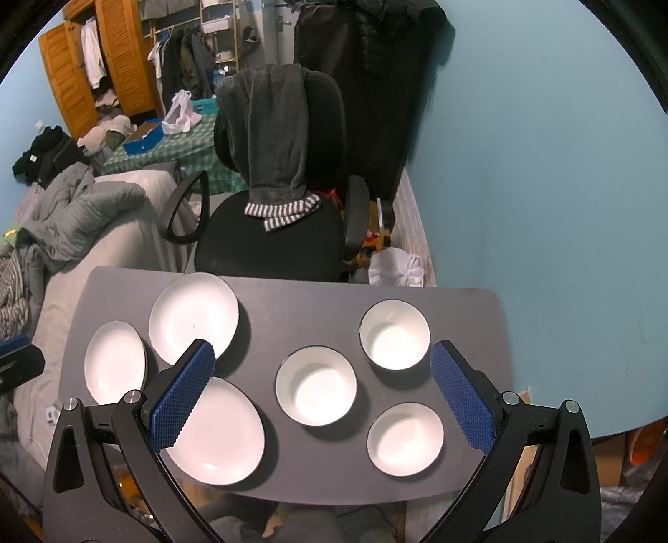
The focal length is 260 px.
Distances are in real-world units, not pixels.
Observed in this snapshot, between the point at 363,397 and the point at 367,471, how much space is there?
0.402ft

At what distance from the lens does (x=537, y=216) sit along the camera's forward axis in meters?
0.33

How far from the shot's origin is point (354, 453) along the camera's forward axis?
312 mm

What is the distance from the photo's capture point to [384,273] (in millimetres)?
875

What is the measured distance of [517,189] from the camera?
14.88 inches

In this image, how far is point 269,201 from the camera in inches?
32.76

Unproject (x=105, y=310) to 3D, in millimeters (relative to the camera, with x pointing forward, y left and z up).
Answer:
(400, 470, -86)

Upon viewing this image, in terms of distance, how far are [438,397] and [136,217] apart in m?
1.20

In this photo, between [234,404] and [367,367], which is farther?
[367,367]

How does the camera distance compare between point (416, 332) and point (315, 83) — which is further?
point (315, 83)

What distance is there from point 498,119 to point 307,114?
20.73 inches

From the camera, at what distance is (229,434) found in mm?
314

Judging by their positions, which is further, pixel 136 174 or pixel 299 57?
pixel 136 174

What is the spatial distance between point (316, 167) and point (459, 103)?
0.49m

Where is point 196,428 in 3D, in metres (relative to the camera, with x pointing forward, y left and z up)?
(0.311, 0.199, -0.245)

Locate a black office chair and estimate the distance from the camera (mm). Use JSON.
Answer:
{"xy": [272, 247], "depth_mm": 763}

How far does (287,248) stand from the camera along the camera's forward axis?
762 millimetres

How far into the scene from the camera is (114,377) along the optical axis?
12.98 inches

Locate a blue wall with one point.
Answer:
(543, 167)
